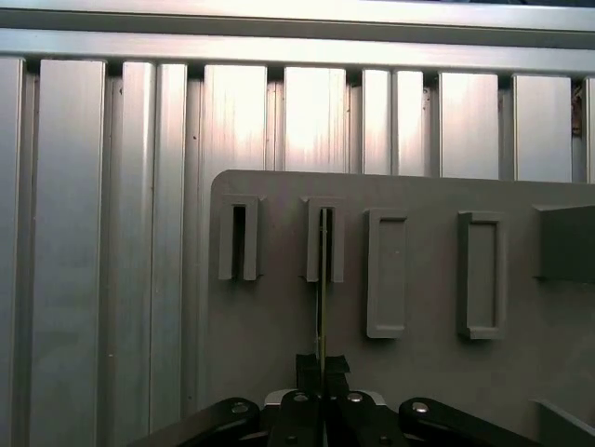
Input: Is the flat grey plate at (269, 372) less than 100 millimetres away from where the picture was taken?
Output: no
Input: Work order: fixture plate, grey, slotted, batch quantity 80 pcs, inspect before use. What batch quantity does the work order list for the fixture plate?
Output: The work order lists a batch quantity of 80 pcs.
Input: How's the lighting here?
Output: Dim overall, with bright glare at the top
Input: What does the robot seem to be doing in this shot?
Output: Lining up a thin part with a slot
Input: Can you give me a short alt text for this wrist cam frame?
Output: Gripper over a grey slotted fixture on ribbed metal
